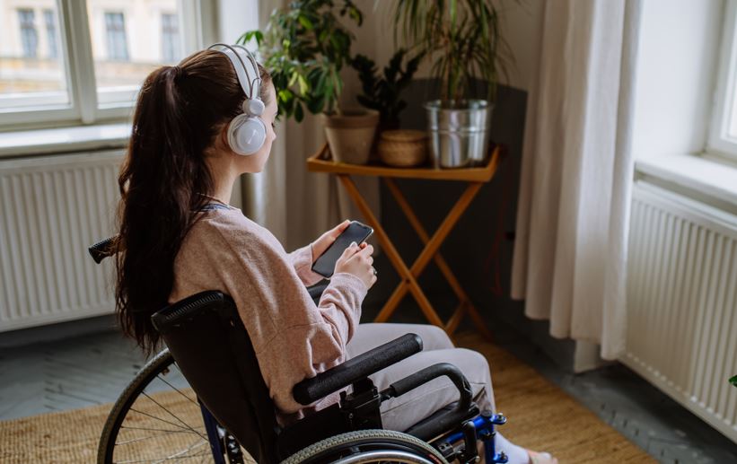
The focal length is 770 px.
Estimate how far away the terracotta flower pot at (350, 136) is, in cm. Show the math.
Edges: (322, 118), (379, 118)
True size ≈ 17.8 cm
Apparent size = 379 - 322 = 57 px
Distance from the camera = focal length × true size / apparent size = 770 × 17.8 / 57 = 240.5 cm
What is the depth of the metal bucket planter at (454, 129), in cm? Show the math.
Edges: (459, 102), (459, 167)
True size ≈ 20.0 cm
Apparent size = 167 - 102 = 65 px
Distance from the camera = focal length × true size / apparent size = 770 × 20.0 / 65 = 236.9 cm
